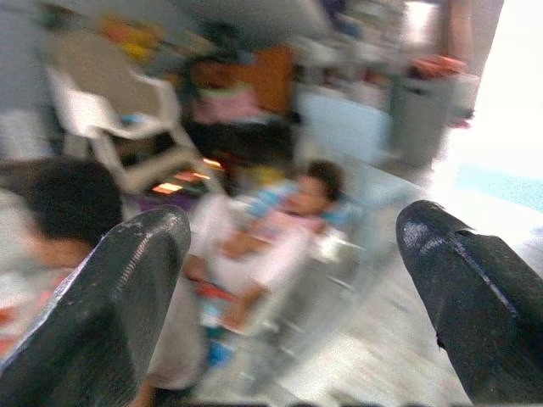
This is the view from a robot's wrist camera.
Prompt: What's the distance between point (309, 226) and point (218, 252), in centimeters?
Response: 28.1

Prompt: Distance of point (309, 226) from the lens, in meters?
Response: 1.053

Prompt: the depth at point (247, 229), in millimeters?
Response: 1111

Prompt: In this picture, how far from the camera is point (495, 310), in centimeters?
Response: 6.3

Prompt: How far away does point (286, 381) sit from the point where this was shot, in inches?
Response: 37.0

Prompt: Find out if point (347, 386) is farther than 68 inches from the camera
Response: No.

